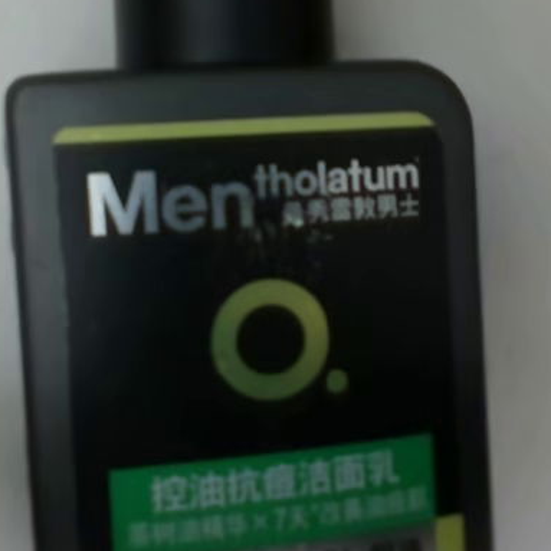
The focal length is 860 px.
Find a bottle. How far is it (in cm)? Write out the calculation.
Position in the image: (245, 236)
Endpoints: (15, 224), (473, 203)
Apparent size = √((473 - 15)² + (224 - 203)²) = 458 px
Actual size ≈ 6.0 cm
Distance = focal length · actual size / apparent size = 860 · 6.0 / 458 = 11.3 cm
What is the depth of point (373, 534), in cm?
11.6
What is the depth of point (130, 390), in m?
0.11
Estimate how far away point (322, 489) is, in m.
0.11
